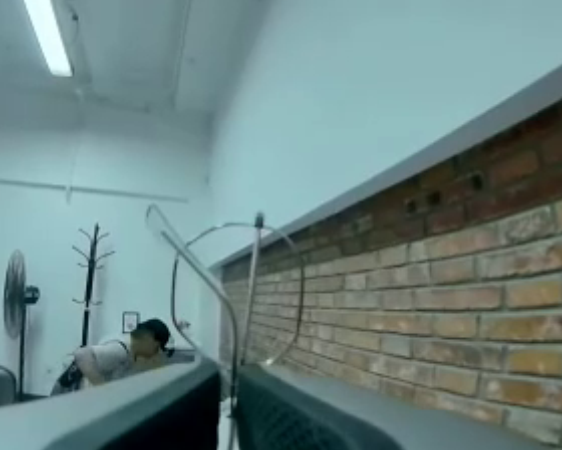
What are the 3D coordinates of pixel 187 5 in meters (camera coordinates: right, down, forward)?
(-0.650, -1.676, 1.894)

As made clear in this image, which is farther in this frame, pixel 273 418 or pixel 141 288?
pixel 141 288

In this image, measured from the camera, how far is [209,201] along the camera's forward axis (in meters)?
3.047

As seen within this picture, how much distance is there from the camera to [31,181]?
2.433m

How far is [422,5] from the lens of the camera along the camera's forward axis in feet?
1.811

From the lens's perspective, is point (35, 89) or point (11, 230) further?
point (35, 89)

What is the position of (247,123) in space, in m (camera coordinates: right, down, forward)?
(-0.199, -0.645, 1.850)

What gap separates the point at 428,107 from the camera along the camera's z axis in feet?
1.836

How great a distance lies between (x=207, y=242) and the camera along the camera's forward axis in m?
2.956

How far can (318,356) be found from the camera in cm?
112.0

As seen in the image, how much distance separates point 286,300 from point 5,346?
2700 millimetres

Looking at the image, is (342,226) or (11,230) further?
(11,230)

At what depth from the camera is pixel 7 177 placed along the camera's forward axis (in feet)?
7.645

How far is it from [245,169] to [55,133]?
2.463 metres

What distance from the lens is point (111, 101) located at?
2.967m

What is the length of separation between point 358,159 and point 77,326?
2.814 metres

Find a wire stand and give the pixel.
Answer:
(217,284)

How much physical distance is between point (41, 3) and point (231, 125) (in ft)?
5.623
